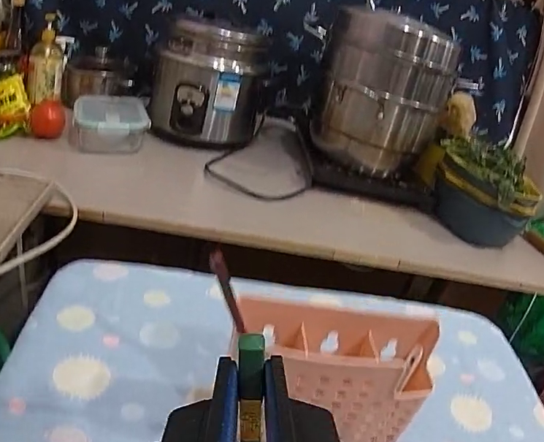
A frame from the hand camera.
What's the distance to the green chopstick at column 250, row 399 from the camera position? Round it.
Approximately 11 cm.
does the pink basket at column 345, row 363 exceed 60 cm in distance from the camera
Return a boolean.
False
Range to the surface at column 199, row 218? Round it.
Approximately 69 cm.
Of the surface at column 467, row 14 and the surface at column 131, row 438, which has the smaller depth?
The surface at column 131, row 438.
